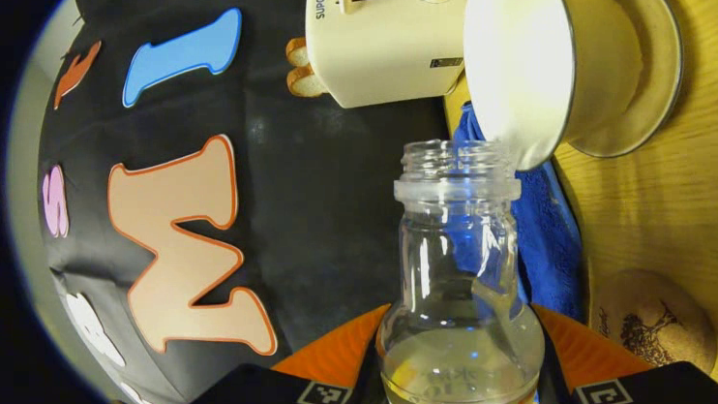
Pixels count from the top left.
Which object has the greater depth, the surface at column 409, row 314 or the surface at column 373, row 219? The surface at column 373, row 219.
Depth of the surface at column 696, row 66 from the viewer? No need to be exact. Approx. 5 cm.
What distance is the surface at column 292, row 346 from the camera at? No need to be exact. Approx. 43 cm.
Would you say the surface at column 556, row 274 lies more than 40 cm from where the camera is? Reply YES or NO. NO.
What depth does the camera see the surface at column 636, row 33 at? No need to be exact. Approx. 7 cm.
